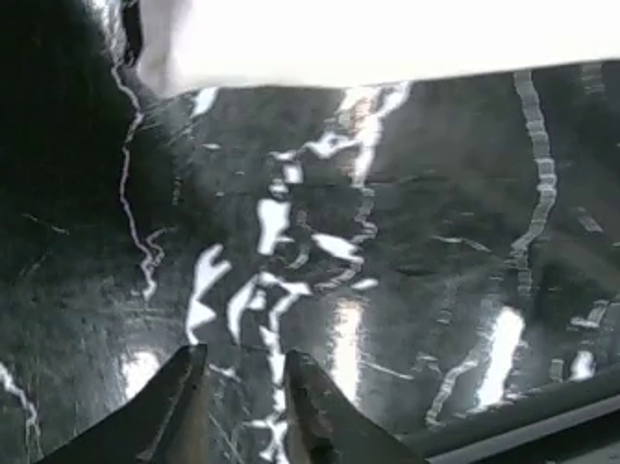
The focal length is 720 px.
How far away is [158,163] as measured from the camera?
0.493 feet

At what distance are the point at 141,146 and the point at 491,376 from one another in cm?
14.4

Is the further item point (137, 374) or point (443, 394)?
point (443, 394)

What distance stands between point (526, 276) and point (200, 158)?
113mm

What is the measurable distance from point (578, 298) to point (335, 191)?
106mm

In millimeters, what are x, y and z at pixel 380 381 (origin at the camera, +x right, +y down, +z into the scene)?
(21, 45, 214)

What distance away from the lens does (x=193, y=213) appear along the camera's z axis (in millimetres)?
159

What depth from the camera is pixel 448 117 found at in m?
0.178

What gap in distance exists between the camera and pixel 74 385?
0.547 ft

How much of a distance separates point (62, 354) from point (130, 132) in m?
0.055

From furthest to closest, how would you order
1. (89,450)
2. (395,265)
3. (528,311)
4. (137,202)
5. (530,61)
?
(528,311)
(395,265)
(530,61)
(137,202)
(89,450)

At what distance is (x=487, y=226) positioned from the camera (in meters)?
0.202

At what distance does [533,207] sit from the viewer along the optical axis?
206 mm

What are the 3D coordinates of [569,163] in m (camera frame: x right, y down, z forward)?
(0.070, -0.018, 0.204)

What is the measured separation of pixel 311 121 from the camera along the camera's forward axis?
16.1 centimetres

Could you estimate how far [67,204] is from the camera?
14.5cm

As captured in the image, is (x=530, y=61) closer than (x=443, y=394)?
Yes

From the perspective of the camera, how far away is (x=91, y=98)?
0.453ft

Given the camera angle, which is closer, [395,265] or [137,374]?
[137,374]

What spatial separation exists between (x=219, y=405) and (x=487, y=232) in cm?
8.7

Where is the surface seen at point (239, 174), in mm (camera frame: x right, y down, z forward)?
(-16, -12, 160)

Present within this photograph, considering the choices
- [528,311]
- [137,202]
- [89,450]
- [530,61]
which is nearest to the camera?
[89,450]

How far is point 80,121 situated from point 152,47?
0.022 m
